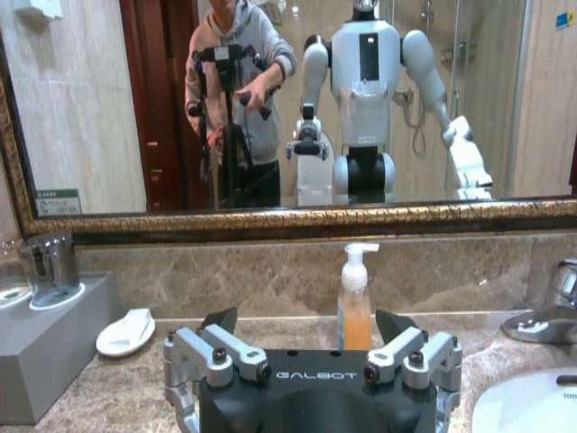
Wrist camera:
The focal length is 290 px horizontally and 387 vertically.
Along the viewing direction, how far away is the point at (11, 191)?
48.2 cm.
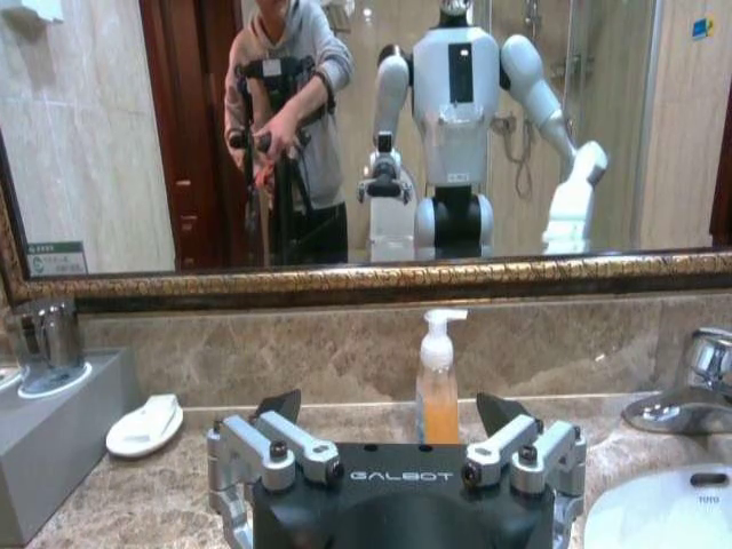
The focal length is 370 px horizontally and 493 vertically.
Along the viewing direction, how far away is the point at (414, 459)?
11.9 cm.
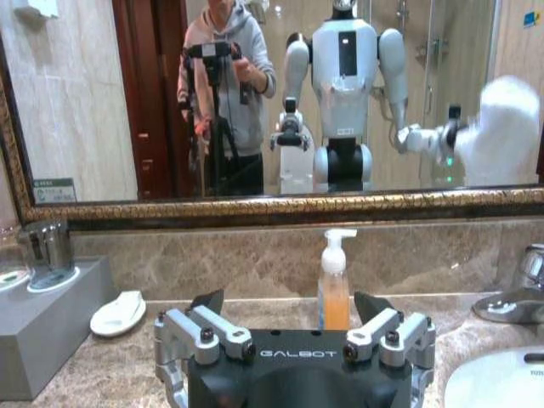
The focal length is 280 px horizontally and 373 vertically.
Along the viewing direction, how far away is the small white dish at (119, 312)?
45.2 cm.
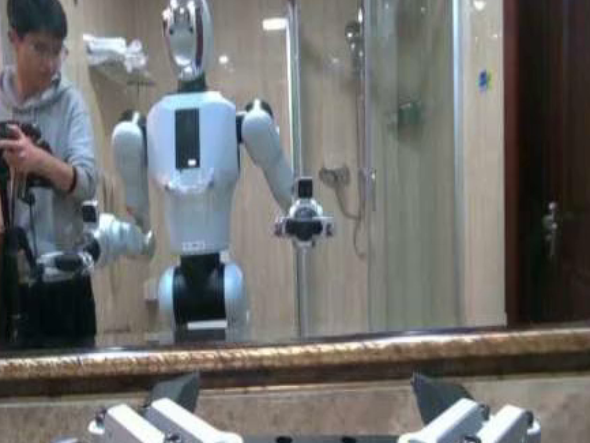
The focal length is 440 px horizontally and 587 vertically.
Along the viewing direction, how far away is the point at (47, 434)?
49.0 cm.
